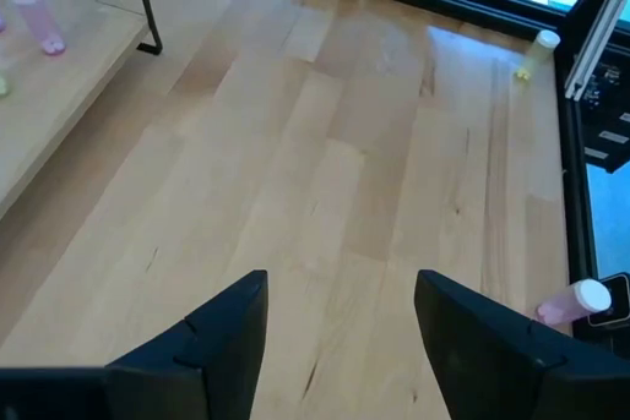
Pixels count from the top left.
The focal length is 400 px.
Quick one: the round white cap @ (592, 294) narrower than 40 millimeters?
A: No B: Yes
B
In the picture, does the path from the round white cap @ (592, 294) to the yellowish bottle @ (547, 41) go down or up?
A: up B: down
A
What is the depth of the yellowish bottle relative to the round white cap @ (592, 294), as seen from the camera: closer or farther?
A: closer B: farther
B
